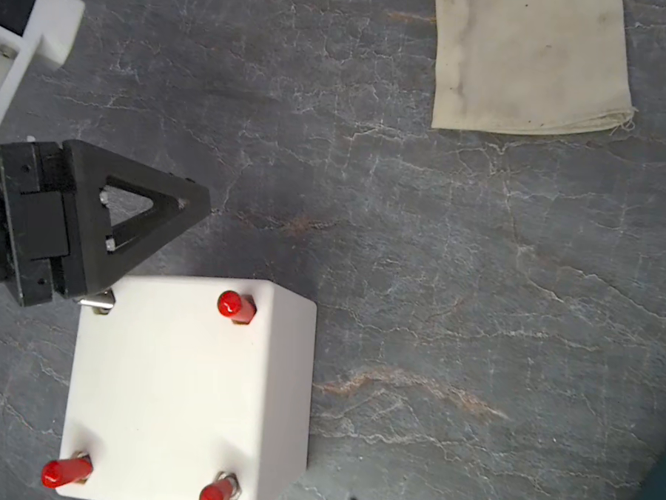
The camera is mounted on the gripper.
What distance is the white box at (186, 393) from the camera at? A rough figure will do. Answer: 25 cm
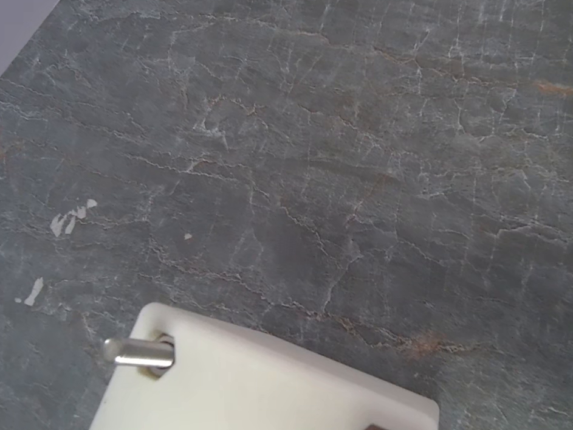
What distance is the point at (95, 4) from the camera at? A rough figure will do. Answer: 41 cm
